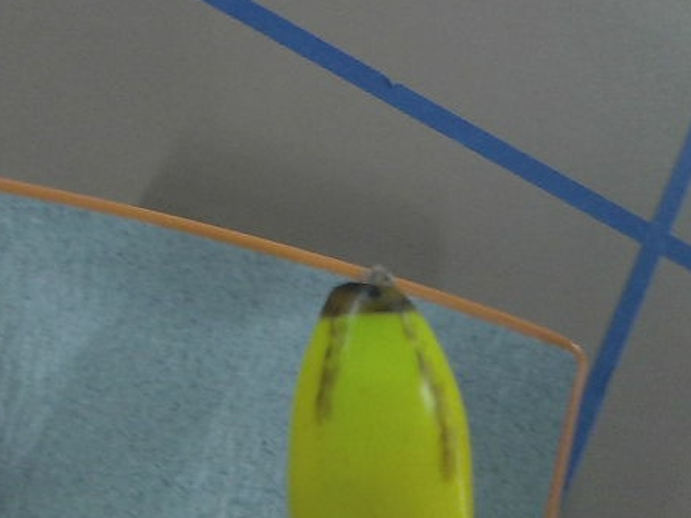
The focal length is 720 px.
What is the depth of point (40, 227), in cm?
21.5
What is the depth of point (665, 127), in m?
0.320
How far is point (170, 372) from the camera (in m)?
0.229
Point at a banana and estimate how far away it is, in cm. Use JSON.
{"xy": [378, 458], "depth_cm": 14.8}
